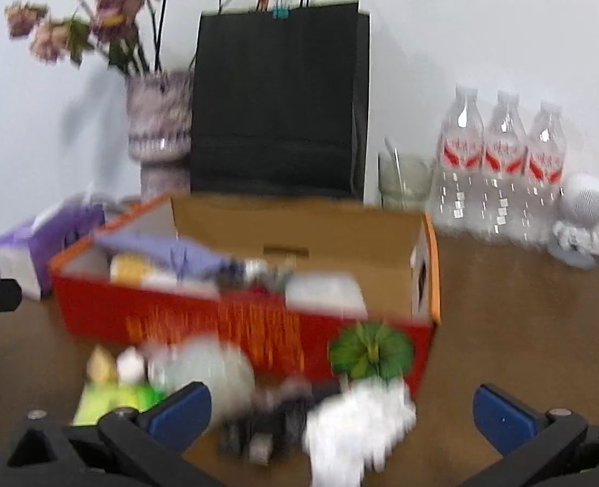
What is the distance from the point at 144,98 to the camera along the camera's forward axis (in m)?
0.593

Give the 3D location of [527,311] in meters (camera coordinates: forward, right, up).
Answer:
(0.383, 0.247, -0.069)

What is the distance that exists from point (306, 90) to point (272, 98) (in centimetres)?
5.3

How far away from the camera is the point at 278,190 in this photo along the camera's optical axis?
586 mm

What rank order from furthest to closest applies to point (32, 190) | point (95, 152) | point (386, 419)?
1. point (32, 190)
2. point (95, 152)
3. point (386, 419)

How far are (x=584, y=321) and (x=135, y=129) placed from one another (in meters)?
0.698

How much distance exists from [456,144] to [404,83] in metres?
0.134

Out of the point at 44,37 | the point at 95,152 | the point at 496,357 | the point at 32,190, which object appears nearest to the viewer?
the point at 496,357

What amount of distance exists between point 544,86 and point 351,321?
1.670 ft

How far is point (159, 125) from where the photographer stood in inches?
23.95

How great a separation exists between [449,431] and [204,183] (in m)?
0.509

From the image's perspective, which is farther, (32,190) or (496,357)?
(32,190)

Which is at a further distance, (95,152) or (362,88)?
(95,152)

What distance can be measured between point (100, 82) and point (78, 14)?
0.189m

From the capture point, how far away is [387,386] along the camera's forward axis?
26.7cm

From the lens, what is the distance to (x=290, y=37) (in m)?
0.512

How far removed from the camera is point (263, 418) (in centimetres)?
24.2

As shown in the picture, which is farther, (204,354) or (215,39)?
(215,39)

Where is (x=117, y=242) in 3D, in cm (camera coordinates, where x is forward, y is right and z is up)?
(36.2, -17.6, 0.5)

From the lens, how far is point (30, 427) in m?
0.070

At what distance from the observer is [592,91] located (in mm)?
468

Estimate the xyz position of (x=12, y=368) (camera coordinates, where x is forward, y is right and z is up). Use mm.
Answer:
(295, -275, -105)

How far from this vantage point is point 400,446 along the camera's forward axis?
0.764 ft
